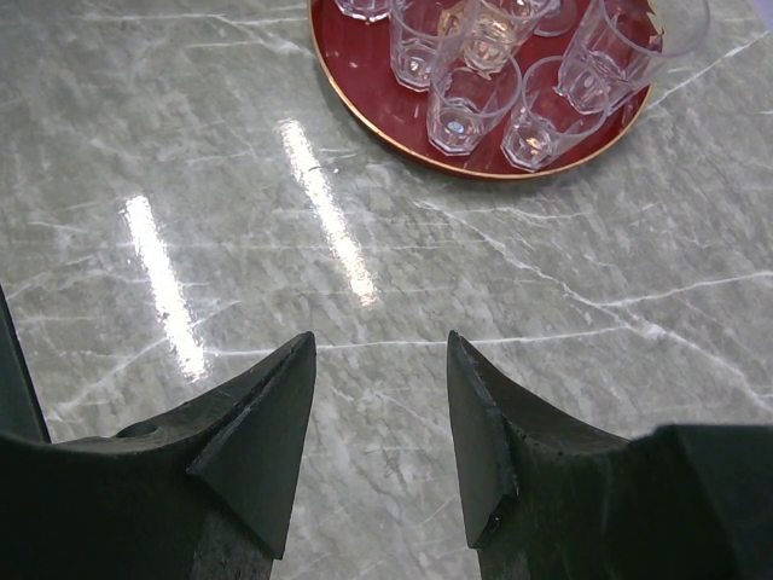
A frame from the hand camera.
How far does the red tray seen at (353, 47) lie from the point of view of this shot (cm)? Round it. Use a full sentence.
The distance from the camera to the red tray seen at (353, 47) is 40 cm.
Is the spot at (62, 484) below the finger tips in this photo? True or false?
True.
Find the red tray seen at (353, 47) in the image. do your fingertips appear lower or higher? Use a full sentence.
In the image, the fingertips appear lower than the red tray seen at (353, 47).
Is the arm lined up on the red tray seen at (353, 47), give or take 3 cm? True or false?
false
